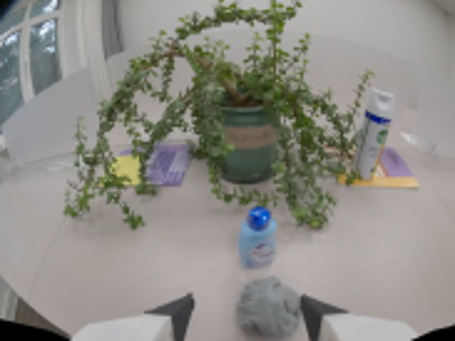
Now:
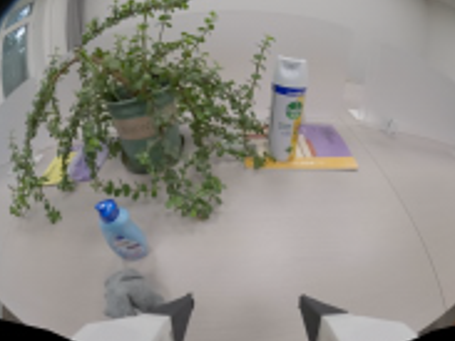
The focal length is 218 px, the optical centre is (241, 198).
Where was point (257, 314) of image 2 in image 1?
[374, 307]
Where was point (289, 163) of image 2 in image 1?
[371, 181]
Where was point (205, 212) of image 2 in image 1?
[321, 223]
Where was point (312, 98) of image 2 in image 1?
hidden
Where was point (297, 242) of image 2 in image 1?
[391, 248]
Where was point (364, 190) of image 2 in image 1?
[425, 206]
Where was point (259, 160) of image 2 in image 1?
[349, 177]
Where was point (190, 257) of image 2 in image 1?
[313, 263]
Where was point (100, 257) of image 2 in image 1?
[213, 267]
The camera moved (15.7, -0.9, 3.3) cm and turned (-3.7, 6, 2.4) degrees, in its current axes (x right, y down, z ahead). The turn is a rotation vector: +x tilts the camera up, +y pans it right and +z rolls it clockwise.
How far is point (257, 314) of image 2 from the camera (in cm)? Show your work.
Match in image 1: (374, 307)
Lens distortion: too large to triangulate
Depth: about 24.5 cm
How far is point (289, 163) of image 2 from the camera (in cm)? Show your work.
Match in image 1: (371, 181)
Lens distortion: too large to triangulate
Depth: about 44.3 cm
